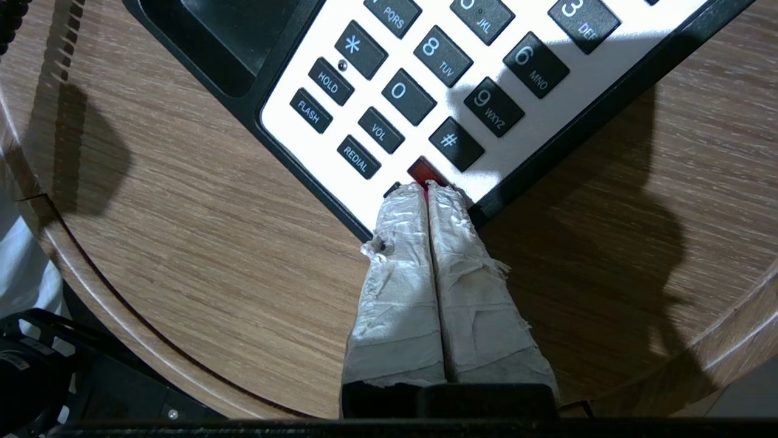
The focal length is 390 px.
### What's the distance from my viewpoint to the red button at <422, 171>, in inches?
~5 in

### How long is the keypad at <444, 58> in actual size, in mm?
~14 mm

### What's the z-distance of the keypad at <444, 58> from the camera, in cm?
~11 cm

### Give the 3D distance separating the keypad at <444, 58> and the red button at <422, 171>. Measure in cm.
~3 cm

